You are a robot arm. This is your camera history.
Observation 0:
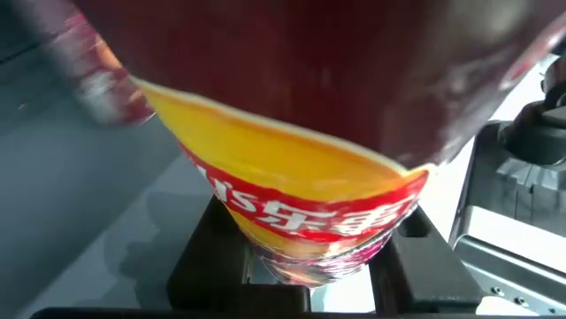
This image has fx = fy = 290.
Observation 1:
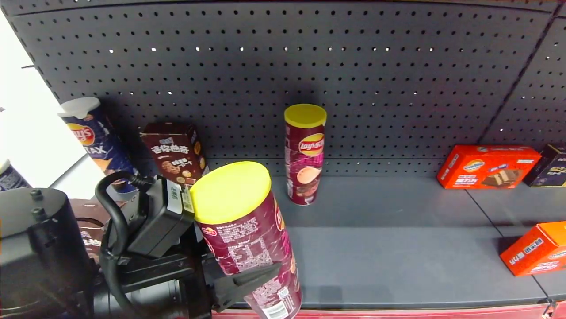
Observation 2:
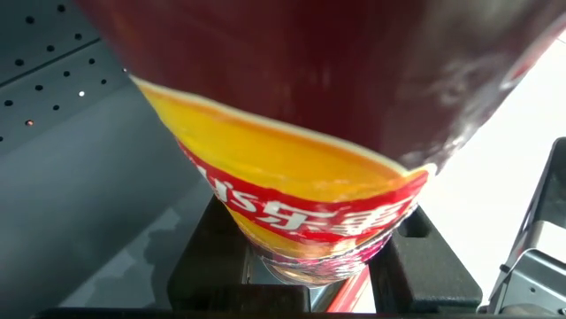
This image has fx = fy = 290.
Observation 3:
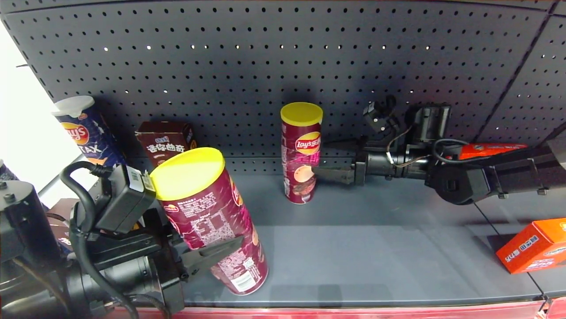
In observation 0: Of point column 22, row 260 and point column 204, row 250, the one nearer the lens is point column 204, row 250.
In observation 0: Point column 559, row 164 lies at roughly 41.9 cm from the camera.
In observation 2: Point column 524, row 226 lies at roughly 38.1 cm from the camera.
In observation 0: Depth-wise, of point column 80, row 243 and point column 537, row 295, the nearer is point column 80, row 243.
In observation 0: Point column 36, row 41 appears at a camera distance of 25.6 cm.
